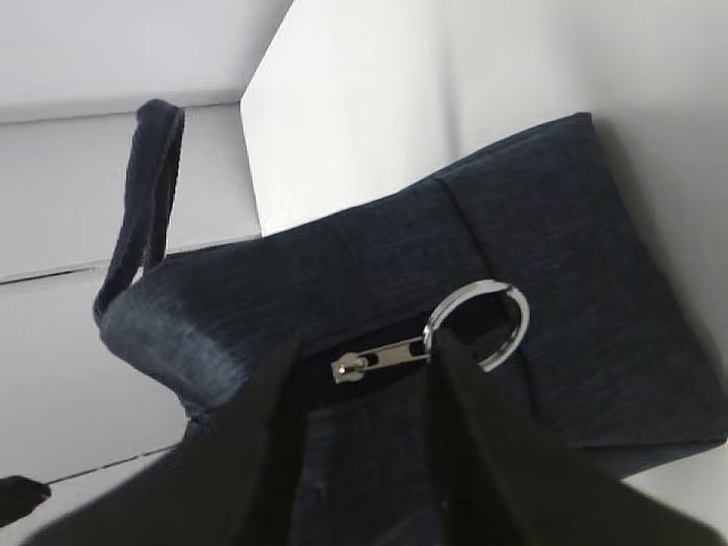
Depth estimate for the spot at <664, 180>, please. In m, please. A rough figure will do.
0.20 m.

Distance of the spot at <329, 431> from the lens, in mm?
140 mm, roughly.

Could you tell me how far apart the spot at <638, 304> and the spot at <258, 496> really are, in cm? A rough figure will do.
Somewhere around 16 cm.

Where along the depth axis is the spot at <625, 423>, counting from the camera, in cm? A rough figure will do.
Somewhere near 18 cm.

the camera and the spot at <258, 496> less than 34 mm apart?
No

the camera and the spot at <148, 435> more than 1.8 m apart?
No

